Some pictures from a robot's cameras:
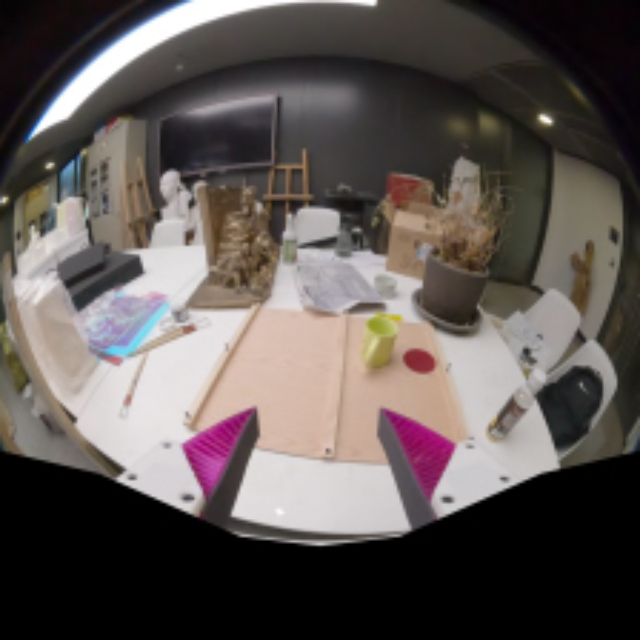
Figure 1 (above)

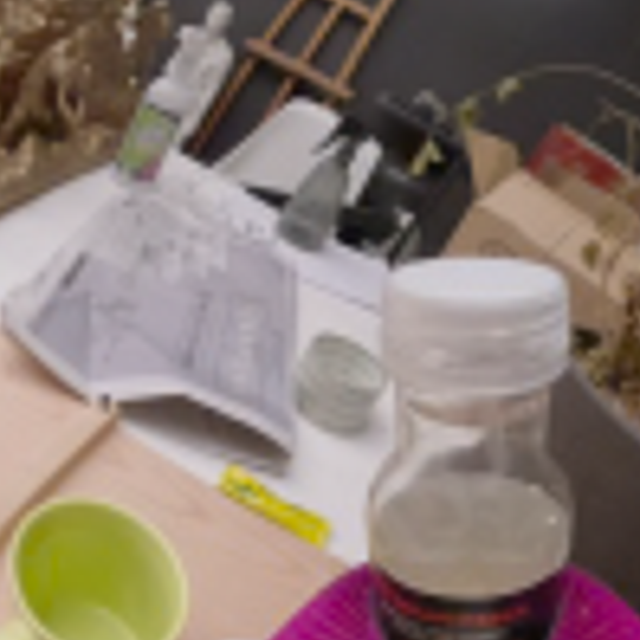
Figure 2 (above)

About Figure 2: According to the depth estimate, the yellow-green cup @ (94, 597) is 10.0in from the camera.
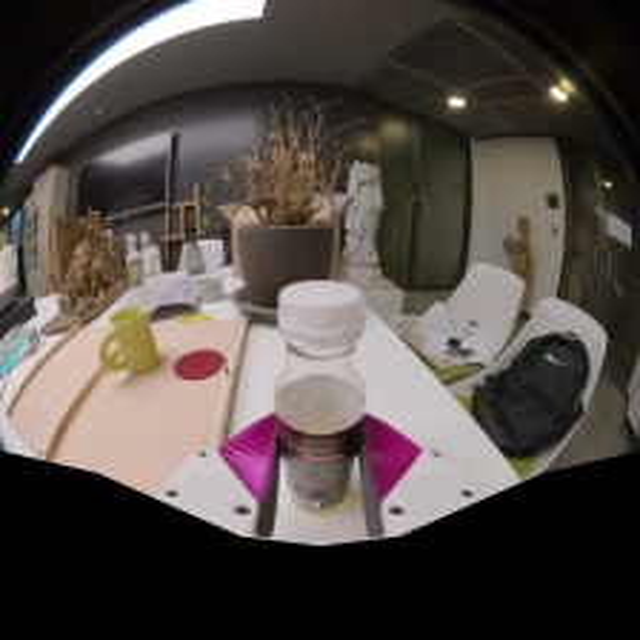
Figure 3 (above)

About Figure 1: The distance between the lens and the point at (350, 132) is 80.4in.
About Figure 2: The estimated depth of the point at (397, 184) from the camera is 71.5in.
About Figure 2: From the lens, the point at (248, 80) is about 92.0in away.
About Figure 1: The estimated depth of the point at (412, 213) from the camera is 42.4in.
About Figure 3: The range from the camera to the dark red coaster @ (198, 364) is 14.5in.
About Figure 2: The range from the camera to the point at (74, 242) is 21.6in.
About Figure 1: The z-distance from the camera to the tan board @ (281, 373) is 22.0in.
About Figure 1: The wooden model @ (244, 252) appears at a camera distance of 30.5in.
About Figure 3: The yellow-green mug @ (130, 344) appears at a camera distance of 12.0in.
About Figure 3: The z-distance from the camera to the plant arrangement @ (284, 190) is 21.3in.
